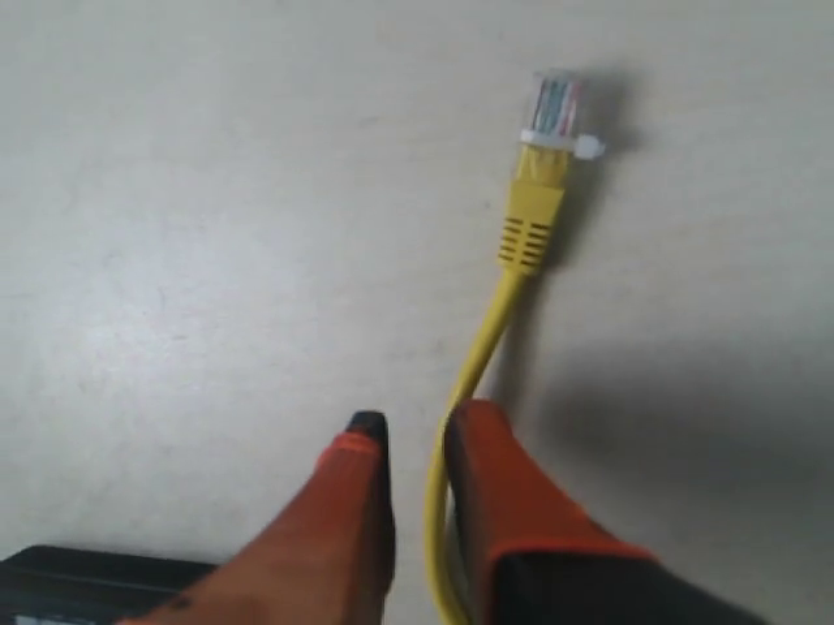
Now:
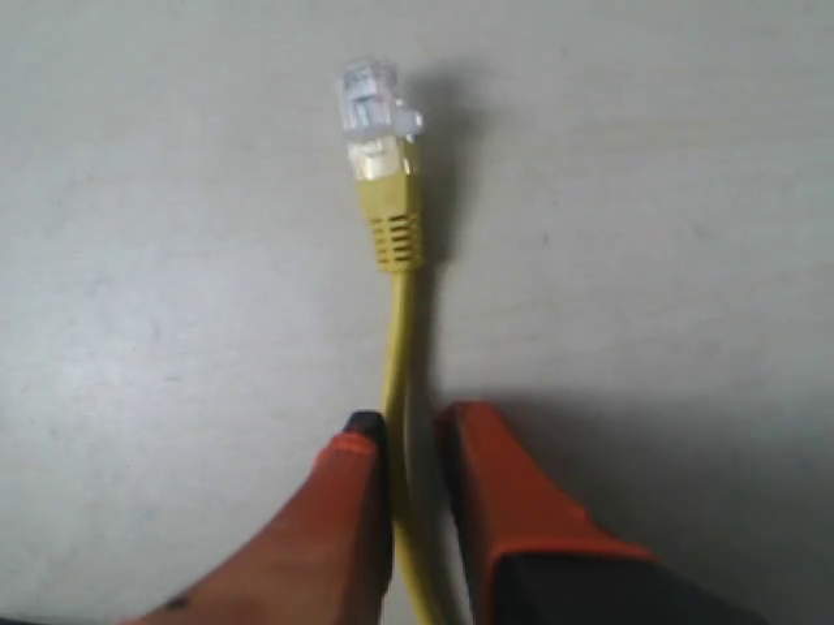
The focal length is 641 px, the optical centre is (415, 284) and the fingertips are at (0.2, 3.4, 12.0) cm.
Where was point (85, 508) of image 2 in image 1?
[113, 448]
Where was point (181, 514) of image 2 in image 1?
[194, 451]
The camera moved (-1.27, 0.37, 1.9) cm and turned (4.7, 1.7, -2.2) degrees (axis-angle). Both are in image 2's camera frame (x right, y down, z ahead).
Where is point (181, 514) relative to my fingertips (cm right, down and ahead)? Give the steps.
In image 1: (194, 451)
Lens distortion: small
Without the rotation = (194, 451) rotated by (-4.7, -1.7, 2.2) degrees = (159, 501)
Shift in x = 159 - 181 = -22 px
Pixels from centre = 159 - 415 = -256 px
Depth = (focal length * move right - pixels from centre * move ahead) / shift = (641 * (-1.27) - (-256) * 1.9) / (-22) = (-814.07 - (-486.4)) / (-22) = -327.67 / (-22) = 14.9 cm
Right of the camera = (x - centre x) * depth / focal length = (181 - 415) * 14.9 / 641 = -5.4 cm
Down from the camera = (y - centre y) * depth / focal length = (514 - 284) * 14.9 / 641 = 5.3 cm
From the fingertips = (right, down, depth) - fingertips = (-5.4, 5.3, 14.9) - (0.2, 3.4, 12.0) = (-5.6, 1.9, 2.9) cm
Would closing now pinch that exact spot? no
